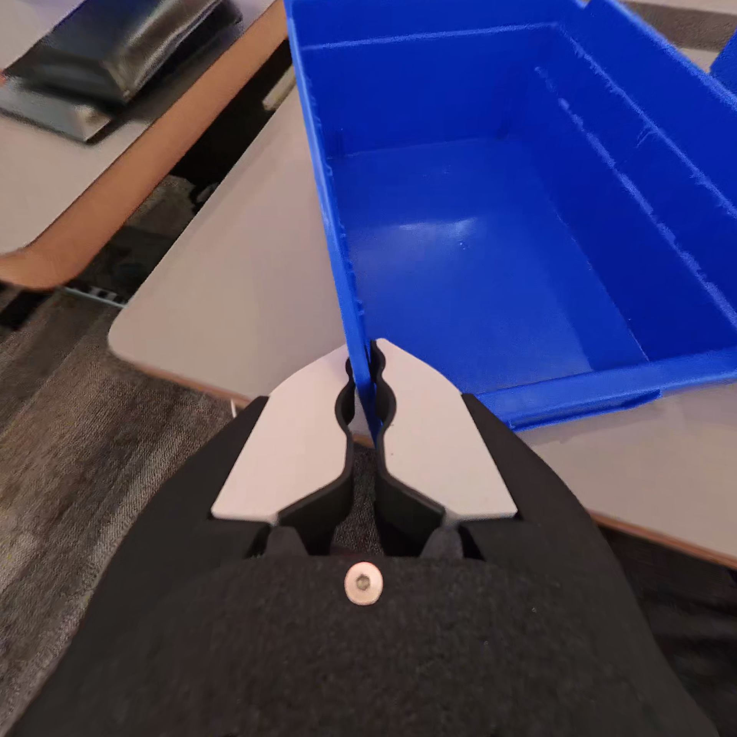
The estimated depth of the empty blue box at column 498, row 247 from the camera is 0.249 m.
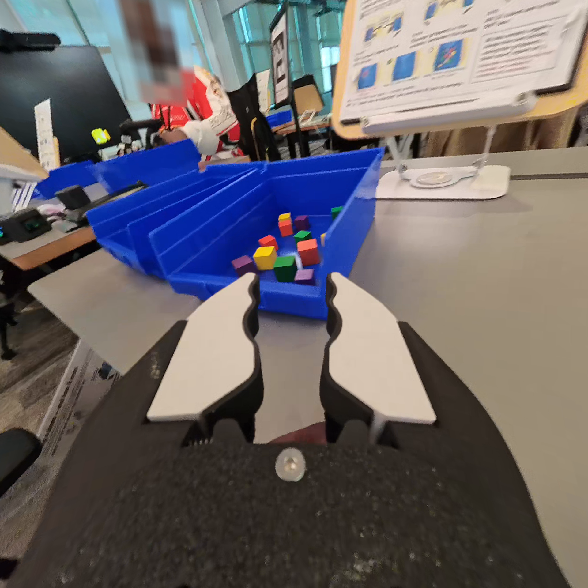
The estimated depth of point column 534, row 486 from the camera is 0.133 m.
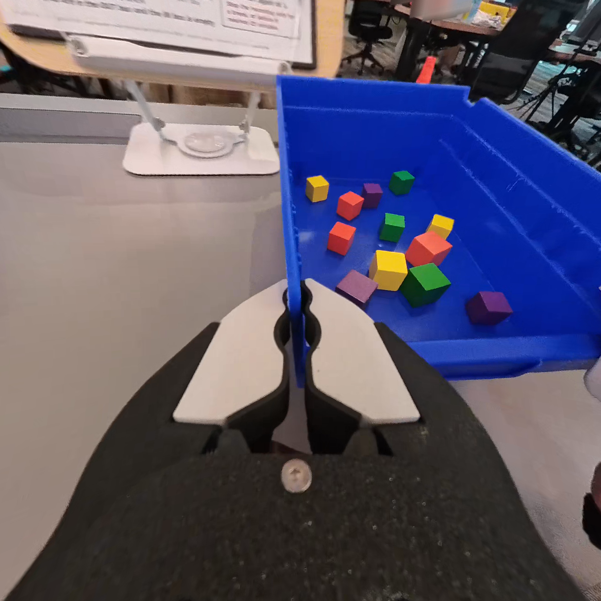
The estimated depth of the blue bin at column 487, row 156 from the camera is 0.243 m.
